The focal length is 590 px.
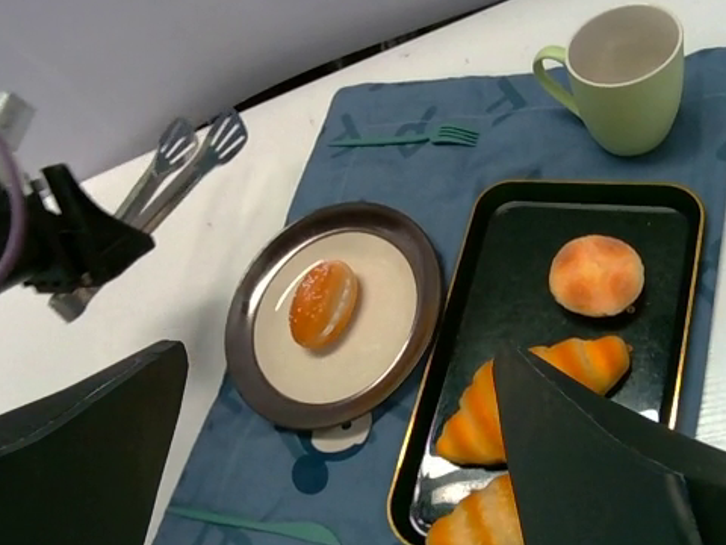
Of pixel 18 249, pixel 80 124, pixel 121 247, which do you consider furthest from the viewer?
pixel 80 124

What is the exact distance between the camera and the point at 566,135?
541mm

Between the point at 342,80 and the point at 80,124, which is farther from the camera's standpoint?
the point at 80,124

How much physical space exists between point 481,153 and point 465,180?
34 millimetres

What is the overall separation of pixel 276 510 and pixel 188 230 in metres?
0.37

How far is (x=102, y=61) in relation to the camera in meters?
0.75

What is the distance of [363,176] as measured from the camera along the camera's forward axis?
634 millimetres

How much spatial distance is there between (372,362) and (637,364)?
0.21 m

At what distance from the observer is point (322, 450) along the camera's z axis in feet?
1.65

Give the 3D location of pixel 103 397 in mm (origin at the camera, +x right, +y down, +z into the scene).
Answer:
(-45, 22, 101)

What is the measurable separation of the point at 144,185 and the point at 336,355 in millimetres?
257

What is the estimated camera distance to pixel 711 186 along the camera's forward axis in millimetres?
460

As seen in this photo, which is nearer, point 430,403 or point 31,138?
point 430,403

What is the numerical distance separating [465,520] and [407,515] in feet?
0.23

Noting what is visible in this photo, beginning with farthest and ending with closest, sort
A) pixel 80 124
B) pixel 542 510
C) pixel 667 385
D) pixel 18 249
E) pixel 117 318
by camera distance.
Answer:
pixel 80 124
pixel 117 318
pixel 18 249
pixel 667 385
pixel 542 510

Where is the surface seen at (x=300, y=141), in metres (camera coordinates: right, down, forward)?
(-0.075, -0.155, 0.712)

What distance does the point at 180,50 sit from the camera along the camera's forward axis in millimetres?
743

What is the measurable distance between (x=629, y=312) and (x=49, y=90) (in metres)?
0.75

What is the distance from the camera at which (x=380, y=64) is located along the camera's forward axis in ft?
2.33

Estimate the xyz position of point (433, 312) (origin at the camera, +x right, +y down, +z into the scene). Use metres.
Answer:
(0.059, 0.034, 0.493)

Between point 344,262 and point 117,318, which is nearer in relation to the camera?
point 344,262

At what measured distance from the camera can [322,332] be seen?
0.53 meters

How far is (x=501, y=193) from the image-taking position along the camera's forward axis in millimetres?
533
